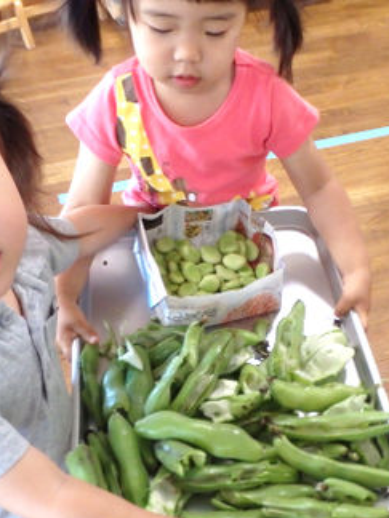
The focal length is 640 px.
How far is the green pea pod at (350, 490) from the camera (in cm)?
66.4
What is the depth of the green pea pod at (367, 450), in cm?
70.4
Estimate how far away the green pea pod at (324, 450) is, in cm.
70.7
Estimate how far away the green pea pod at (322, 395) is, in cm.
72.4
